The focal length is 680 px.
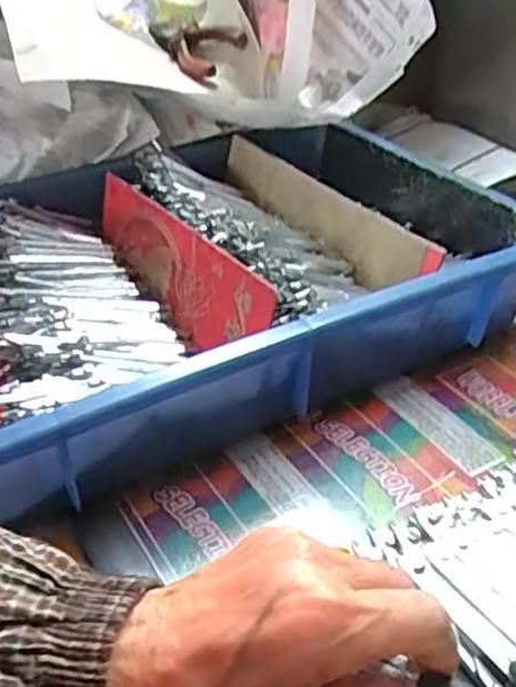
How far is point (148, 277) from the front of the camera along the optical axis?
0.521m

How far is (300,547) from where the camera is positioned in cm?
21.5

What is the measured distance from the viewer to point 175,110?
1.804 ft

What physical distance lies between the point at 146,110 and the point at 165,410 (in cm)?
28.3

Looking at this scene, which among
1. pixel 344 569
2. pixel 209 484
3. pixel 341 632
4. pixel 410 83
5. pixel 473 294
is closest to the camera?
pixel 341 632

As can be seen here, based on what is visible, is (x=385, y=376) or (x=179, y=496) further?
(x=385, y=376)

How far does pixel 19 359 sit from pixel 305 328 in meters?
0.190

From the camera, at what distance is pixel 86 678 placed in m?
0.202

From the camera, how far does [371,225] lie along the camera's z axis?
483mm

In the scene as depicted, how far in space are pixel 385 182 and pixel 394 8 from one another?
0.121m

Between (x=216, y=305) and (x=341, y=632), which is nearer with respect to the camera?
(x=341, y=632)

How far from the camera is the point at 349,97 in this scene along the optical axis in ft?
1.857

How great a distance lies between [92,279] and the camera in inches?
19.59

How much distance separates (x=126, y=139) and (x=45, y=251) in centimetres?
11.4

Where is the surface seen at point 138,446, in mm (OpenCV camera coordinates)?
(-66, 58, 370)

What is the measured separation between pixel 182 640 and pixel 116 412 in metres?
0.146

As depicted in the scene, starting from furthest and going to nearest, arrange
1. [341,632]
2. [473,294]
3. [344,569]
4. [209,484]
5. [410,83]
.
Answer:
[410,83] → [473,294] → [209,484] → [344,569] → [341,632]

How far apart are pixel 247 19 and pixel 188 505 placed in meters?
0.444

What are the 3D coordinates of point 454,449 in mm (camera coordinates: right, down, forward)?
(120, 65, 414)

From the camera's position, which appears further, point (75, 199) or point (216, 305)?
point (75, 199)

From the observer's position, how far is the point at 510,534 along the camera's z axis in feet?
1.106

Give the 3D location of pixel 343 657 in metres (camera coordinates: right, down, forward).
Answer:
(0.026, 0.096, 0.198)

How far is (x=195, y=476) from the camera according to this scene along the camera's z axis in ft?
1.271
